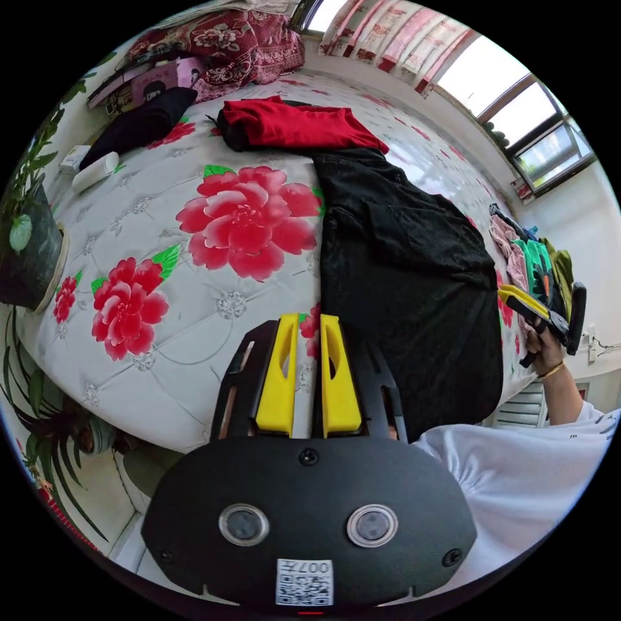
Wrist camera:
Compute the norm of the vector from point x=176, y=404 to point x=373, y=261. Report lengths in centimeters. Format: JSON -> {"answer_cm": 32.9}
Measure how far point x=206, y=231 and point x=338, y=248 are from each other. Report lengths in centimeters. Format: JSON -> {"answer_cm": 18.8}
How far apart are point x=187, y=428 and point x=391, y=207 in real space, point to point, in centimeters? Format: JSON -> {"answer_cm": 46.1}
